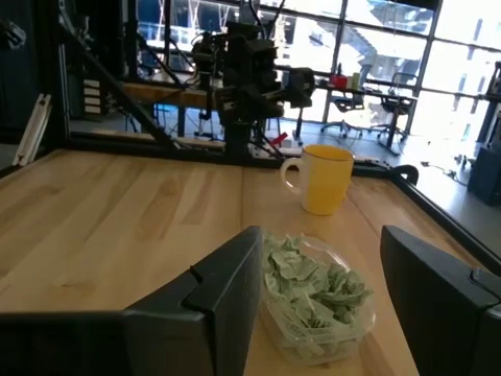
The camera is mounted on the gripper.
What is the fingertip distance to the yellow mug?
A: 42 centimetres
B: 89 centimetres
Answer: A
